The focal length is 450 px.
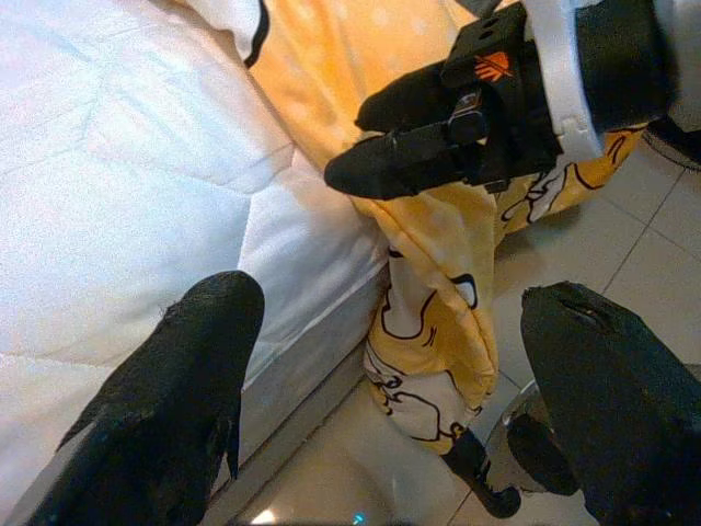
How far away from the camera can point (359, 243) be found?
1.042ft

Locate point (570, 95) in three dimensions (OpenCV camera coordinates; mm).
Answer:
(69, -53, 141)

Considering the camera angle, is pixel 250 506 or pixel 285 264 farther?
pixel 250 506

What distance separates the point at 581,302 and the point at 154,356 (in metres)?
0.077

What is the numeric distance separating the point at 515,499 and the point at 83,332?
28.47 inches

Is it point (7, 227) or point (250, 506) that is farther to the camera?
point (250, 506)

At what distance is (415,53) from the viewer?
26.6cm

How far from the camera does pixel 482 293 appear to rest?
334mm

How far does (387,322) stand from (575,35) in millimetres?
315

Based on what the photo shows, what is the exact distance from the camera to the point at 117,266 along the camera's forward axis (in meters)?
0.216

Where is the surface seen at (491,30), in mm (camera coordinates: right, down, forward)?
(50, -84, 160)

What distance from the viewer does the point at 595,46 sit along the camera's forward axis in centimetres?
13.9

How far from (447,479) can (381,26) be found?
27.53 inches

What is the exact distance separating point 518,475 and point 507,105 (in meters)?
0.421

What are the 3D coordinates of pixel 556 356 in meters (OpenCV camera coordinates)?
(0.039, 0.019, 0.086)

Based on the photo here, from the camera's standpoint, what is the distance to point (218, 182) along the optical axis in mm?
247

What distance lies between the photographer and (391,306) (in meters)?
0.403

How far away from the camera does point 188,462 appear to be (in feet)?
0.221

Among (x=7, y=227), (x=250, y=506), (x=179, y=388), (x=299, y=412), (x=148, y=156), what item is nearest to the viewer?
(x=179, y=388)

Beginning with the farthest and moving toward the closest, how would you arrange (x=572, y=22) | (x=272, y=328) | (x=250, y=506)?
(x=250, y=506), (x=272, y=328), (x=572, y=22)

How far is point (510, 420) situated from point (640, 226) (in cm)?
79.2

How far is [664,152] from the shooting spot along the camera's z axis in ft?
3.737

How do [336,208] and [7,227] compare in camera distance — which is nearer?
[7,227]
